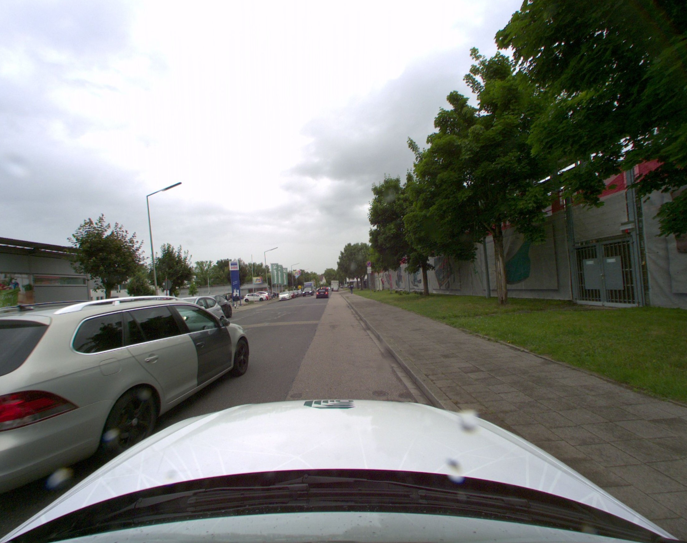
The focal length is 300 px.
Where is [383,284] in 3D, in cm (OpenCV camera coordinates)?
(739, 239, 5706)

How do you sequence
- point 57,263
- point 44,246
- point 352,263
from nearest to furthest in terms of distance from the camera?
point 44,246 < point 57,263 < point 352,263

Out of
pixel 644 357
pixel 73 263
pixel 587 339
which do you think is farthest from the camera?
pixel 73 263

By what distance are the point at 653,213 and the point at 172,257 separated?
1170 inches

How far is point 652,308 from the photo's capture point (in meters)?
8.01

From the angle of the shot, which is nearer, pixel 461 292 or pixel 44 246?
pixel 44 246

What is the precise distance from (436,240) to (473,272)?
7.69m

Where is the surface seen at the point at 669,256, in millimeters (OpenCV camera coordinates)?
(8314, -356, 8342)

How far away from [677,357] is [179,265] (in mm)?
30173

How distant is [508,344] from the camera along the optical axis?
6065mm

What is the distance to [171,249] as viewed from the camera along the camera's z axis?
2667 centimetres

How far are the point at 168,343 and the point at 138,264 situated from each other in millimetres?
19107

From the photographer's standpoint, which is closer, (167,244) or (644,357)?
(644,357)

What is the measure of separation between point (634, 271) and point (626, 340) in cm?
556

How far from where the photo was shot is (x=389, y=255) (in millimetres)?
22134

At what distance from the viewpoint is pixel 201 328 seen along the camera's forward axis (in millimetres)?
4130

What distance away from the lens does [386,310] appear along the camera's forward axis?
15.3 meters

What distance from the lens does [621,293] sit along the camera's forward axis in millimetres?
9674

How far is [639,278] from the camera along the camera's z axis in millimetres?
9044

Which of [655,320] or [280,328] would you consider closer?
[655,320]

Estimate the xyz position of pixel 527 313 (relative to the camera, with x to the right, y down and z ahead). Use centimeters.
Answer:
(539, 123, 924)

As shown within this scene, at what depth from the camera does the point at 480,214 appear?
13.3 metres

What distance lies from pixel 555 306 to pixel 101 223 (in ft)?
73.1
